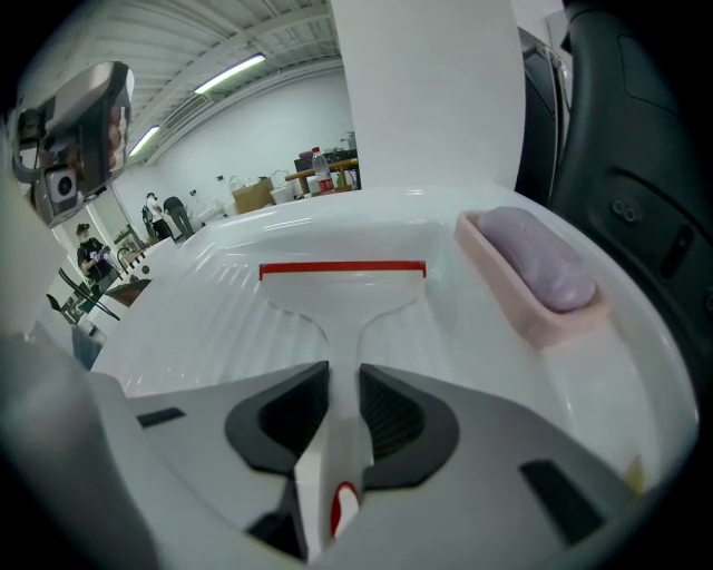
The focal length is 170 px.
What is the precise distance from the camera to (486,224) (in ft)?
0.317

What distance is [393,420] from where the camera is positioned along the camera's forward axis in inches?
2.66

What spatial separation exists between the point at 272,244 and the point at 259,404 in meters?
0.171

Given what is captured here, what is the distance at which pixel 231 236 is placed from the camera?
0.634 ft

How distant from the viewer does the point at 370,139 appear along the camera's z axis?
0.296 metres

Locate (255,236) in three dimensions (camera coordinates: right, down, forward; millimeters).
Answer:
(-115, -57, 188)

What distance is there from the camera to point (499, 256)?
0.079 metres

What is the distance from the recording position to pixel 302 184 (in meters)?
0.844

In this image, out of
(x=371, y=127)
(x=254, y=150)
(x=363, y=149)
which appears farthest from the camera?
(x=254, y=150)

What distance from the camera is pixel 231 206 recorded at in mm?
3258

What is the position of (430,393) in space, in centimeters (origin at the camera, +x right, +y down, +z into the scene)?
(3.7, 5.0, 6.3)

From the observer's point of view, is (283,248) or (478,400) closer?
(478,400)

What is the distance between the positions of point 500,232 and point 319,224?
163mm

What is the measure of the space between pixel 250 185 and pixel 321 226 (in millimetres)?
3916

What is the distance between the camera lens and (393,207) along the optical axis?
169mm

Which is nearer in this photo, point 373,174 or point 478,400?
point 478,400

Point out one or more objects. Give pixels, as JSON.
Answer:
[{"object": "squeegee", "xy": [345, 293]}, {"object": "lilac bar", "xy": [536, 274]}]

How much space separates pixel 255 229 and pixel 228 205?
4490 mm
